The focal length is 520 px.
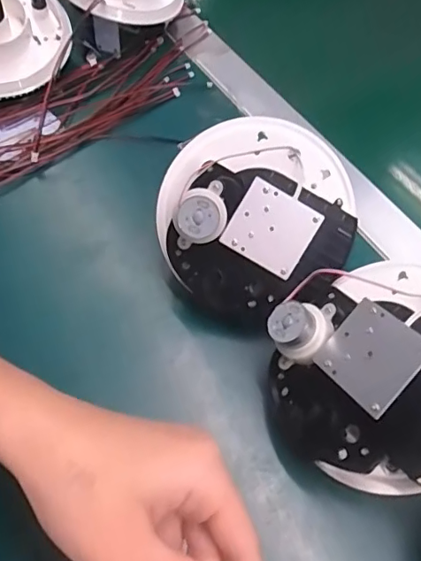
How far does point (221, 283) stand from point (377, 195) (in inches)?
4.89

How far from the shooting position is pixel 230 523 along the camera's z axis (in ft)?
0.666

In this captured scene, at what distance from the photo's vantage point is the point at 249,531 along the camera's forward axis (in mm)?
208

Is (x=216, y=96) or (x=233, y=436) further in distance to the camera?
(x=216, y=96)

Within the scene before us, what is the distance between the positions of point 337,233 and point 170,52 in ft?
0.875

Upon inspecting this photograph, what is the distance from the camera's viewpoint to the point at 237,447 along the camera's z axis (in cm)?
31.5

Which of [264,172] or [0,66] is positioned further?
[0,66]

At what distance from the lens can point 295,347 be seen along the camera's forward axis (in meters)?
0.285

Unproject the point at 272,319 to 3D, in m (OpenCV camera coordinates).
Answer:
(0.034, 0.021, 0.289)

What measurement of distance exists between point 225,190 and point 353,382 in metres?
0.133

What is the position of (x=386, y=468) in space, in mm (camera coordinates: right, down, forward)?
(87, 92, 262)

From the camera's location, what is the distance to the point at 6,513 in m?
0.309

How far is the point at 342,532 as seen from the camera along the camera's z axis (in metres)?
0.287

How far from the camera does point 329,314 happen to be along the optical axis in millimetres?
298

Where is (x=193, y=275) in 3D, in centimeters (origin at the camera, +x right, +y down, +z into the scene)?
(-1.1, -0.3, 32.5)

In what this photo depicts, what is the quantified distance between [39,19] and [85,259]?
233mm

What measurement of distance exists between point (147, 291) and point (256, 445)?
125mm

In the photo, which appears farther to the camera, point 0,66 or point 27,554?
point 0,66

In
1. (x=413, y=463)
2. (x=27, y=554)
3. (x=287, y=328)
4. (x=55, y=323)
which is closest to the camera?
(x=413, y=463)

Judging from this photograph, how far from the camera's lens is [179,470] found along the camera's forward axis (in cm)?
19.7

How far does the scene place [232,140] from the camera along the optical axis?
1.065 feet

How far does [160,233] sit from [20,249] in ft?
0.375

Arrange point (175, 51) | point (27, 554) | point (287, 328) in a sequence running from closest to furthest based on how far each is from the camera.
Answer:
point (287, 328) → point (27, 554) → point (175, 51)
